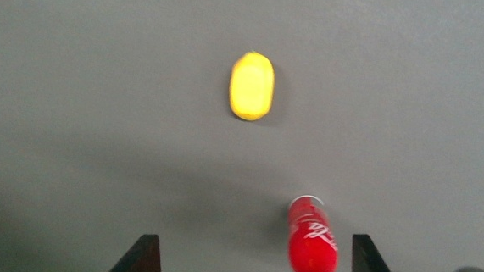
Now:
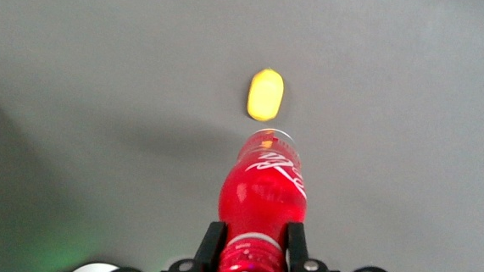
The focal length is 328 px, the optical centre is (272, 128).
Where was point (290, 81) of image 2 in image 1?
[280, 64]
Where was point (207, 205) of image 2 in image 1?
[196, 236]
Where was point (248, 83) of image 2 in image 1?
[228, 74]
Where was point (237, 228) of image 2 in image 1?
moved
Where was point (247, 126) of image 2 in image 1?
[234, 129]
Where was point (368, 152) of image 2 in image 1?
[393, 144]
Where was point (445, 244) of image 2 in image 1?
out of view
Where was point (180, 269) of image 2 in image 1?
on the gripper
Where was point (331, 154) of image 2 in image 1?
[347, 153]
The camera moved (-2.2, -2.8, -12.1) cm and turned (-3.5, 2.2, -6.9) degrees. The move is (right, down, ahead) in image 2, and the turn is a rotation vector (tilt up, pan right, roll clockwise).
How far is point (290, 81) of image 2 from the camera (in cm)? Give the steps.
Same point in image 1: (280, 64)
Lens distortion: small
Corrected for the turn = (280, 64) rotated by (3.5, -2.2, 6.9) degrees = (276, 44)
Shift in y = 44 - 81 = -37 px
Pixels from centre = 44 - 128 = -84 px
Depth = (focal length * move down - pixels from centre * move ahead) / shift = (328 * (-2.8) - (-84) * (-12.1)) / (-37) = (-918.4 - 1016.4) / (-37) = -1934.8 / (-37) = 52.3 cm
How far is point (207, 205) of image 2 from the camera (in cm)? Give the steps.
Same point in image 1: (196, 236)
Lens distortion: small
Corrected for the turn = (196, 236) rotated by (3.5, -2.2, 6.9) degrees = (173, 205)
Shift in x = 173 - 207 = -34 px
Pixels from centre = 173 - 272 = -99 px
Depth = (focal length * move right - pixels from centre * move ahead) / shift = (328 * (-2.2) - (-99) * (-12.1)) / (-34) = (-721.6 - 1197.9) / (-34) = -1919.5 / (-34) = 56.5 cm
